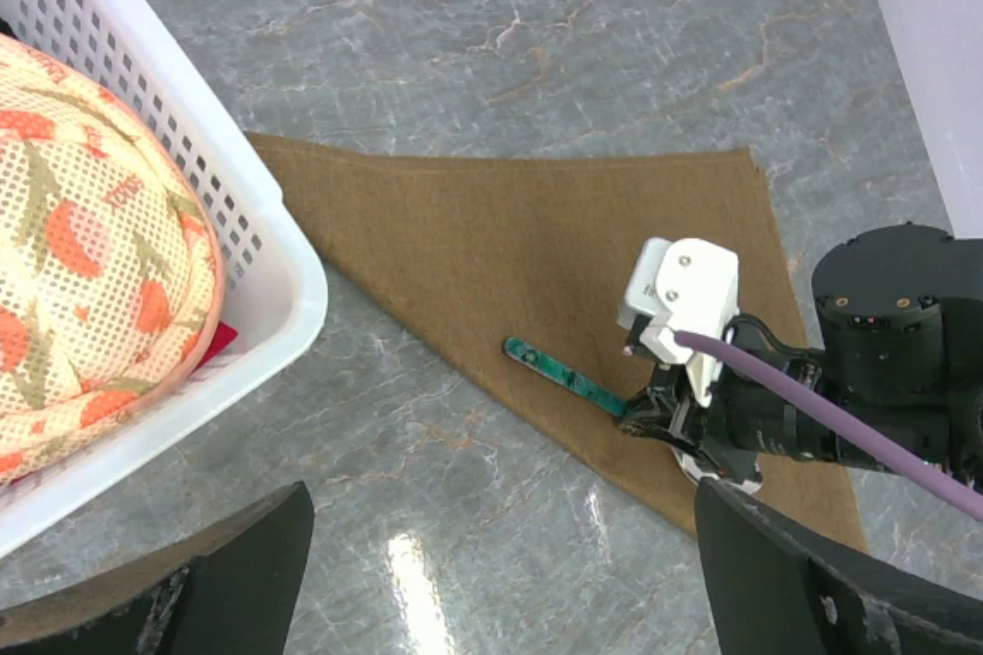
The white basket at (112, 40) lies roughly 28.6 cm from the fingertips.
